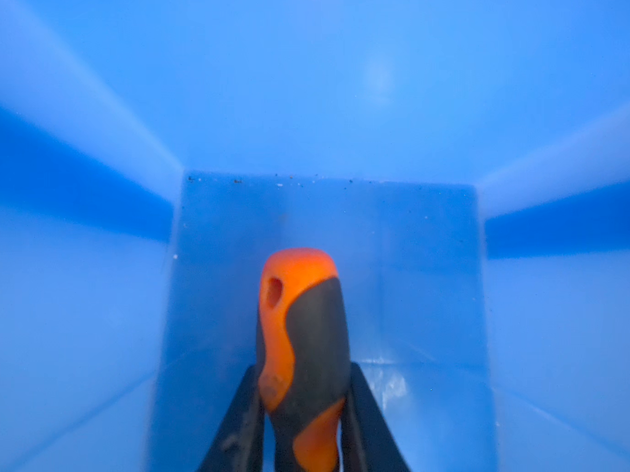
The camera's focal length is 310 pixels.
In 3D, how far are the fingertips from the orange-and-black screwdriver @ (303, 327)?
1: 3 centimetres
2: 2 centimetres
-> 1
